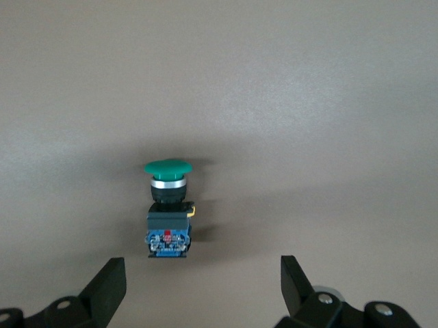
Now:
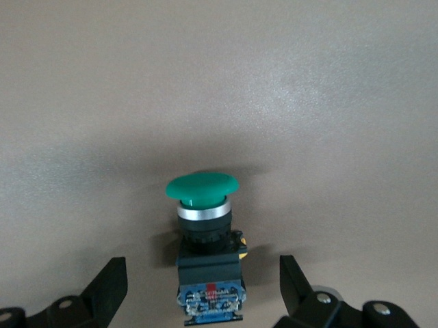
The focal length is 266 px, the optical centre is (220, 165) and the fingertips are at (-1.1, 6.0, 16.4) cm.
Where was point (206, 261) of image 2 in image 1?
[166, 215]
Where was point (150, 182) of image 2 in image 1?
[134, 163]
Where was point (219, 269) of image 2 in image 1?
[174, 222]
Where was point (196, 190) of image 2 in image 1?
[164, 168]
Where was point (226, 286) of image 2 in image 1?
[177, 233]
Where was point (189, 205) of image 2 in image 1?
[158, 178]
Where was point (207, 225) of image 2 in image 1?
[168, 192]
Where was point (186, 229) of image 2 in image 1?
[154, 193]
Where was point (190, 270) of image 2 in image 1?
[155, 220]
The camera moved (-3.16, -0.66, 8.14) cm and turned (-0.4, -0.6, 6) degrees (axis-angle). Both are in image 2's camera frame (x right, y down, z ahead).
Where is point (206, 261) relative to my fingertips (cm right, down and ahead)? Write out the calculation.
In image 1: (166, 215)
Lens distortion: small
Corrected for the turn = (166, 215) rotated by (0.4, 0.6, -6) degrees = (174, 218)
Shift in y = 218 - 261 = -43 px
Pixels from centre = 218 - 165 = 53 px
Depth = (focal length * move down - pixels from centre * move ahead) / shift = (266 * (-0.66) - 53 * 8.14) / (-43) = (-175.56 - 431.42) / (-43) = -606.98 / (-43) = 14.1 cm
Right of the camera = (x - centre x) * depth / focal length = (206 - 220) * 14.1 / 266 = -0.7 cm
Down from the camera = (y - centre y) * depth / focal length = (261 - 165) * 14.1 / 266 = 5.1 cm
Offset = (right, down, depth) - fingertips = (-0.7, 5.1, 14.1) - (-1.1, 6.0, 16.4) = (0.4, -0.9, -2.3) cm
Would closing now pinch that exact spot? maybe
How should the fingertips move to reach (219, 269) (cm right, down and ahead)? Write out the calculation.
In image 1: (174, 222)
Lens distortion: small
Corrected for the turn = (174, 222) rotated by (0.4, 0.6, -6) degrees = (183, 224)
Shift in y = 224 - 269 = -45 px
Pixels from centre = 224 - 165 = 59 px
Depth = (focal length * move down - pixels from centre * move ahead) / shift = (266 * (-0.66) - 59 * 8.14) / (-45) = (-175.56 - 480.26) / (-45) = -655.82 / (-45) = 14.6 cm
Right of the camera = (x - centre x) * depth / focal length = (219 - 220) * 14.6 / 266 = -0.1 cm
Down from the camera = (y - centre y) * depth / focal length = (269 - 165) * 14.6 / 266 = 5.7 cm
Offset = (right, down, depth) - fingertips = (-0.1, 5.7, 14.6) - (-1.1, 6.0, 16.4) = (1.0, -0.3, -1.8) cm
Would closing now pinch that exact spot? yes
